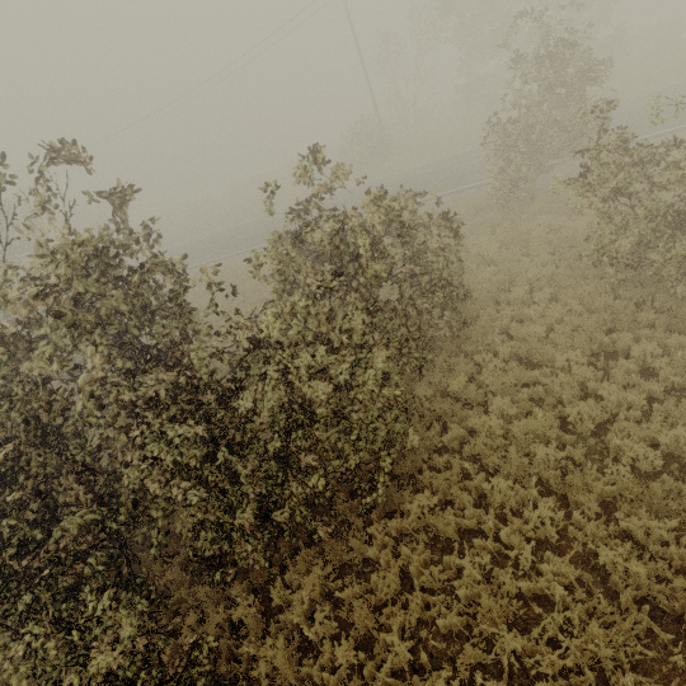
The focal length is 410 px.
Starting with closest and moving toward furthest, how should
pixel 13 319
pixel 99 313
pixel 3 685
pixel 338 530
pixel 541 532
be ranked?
pixel 99 313 → pixel 541 532 → pixel 338 530 → pixel 3 685 → pixel 13 319

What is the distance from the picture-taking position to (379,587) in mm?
6596

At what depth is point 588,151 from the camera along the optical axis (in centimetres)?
847

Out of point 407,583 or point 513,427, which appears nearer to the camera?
point 407,583

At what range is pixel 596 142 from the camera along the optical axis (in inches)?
342

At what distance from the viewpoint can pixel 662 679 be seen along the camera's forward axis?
5036 millimetres

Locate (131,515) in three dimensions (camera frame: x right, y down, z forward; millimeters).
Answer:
(-3466, 2786, 6688)

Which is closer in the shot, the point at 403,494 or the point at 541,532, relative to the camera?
the point at 541,532

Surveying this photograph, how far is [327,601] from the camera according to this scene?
703cm

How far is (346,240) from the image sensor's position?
25.6 ft

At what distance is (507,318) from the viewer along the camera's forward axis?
35.4 feet

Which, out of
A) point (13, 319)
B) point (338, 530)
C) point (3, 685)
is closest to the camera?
point (338, 530)

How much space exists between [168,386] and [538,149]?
16.0 m

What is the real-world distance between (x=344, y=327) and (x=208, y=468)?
3.15 m

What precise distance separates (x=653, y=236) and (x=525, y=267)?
3.72 meters

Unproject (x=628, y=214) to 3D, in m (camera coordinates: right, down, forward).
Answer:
(6.11, -2.80, 8.81)

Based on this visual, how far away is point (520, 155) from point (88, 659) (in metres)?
17.4

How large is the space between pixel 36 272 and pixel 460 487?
26.7 feet

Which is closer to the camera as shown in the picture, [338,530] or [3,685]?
[338,530]

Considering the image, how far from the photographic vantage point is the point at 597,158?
8.18 meters

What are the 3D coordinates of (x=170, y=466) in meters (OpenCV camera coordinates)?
(-2.44, 1.72, 5.75)
